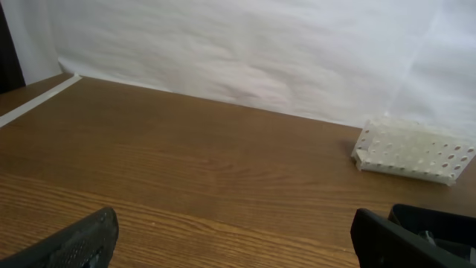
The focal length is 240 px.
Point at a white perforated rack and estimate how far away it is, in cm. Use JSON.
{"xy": [413, 151], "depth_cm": 42.7}
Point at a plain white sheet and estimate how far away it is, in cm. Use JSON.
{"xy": [224, 45], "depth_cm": 56.4}
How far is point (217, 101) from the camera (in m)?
0.637
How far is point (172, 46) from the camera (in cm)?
58.3
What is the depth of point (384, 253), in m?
0.076
